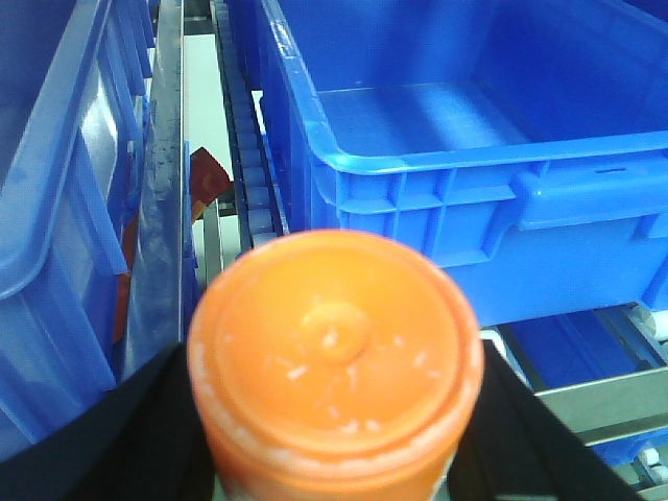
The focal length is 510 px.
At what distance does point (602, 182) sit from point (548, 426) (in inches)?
9.56

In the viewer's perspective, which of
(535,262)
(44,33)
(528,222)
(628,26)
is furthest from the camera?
(44,33)

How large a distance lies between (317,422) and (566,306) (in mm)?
358

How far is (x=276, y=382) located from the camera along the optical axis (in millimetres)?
78

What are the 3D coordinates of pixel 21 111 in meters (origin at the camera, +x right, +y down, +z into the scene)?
(-0.337, -0.130, 0.582)

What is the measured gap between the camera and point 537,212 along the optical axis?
28.5 cm

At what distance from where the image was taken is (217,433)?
0.077 meters

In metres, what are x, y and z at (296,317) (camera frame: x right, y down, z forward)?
(-0.004, 0.015, 0.085)

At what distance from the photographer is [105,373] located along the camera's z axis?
0.309 meters

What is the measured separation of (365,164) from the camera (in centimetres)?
25.7

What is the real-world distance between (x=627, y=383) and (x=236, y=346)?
13.36 inches

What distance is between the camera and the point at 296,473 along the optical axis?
71 mm

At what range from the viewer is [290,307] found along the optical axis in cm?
8.7

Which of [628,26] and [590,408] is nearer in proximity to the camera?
[590,408]

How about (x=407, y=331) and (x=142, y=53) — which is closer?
(x=407, y=331)

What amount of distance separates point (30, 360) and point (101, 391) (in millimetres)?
78

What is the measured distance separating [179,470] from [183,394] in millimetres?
17

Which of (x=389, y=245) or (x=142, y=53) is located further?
(x=142, y=53)

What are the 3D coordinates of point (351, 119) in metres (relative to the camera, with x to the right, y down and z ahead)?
(0.034, -0.129, 0.617)

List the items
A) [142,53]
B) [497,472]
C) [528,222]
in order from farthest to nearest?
[142,53], [528,222], [497,472]

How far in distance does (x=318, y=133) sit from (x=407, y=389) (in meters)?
0.213

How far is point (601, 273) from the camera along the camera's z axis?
0.364 metres

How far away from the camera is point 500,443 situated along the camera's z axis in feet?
0.264
